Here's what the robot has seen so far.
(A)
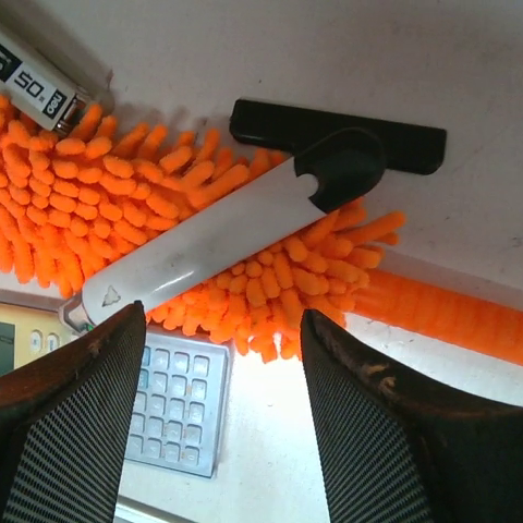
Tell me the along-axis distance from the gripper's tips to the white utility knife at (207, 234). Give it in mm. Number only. 46
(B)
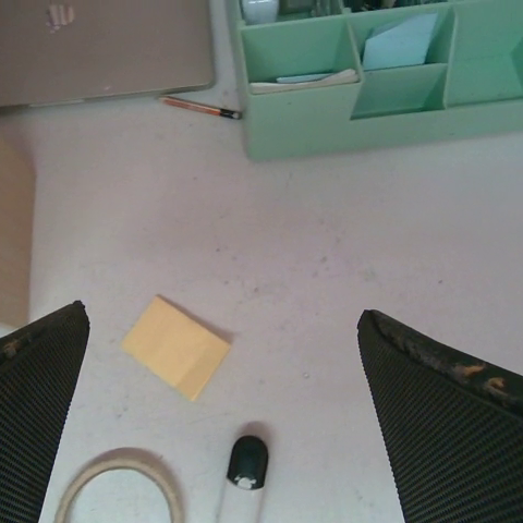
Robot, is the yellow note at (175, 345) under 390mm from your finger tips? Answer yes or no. Yes
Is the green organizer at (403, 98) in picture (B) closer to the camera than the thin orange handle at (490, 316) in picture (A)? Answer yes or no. No
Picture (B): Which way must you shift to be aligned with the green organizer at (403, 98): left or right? right
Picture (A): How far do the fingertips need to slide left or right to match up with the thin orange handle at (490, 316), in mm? right 117
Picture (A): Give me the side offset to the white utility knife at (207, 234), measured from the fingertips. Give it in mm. left 7
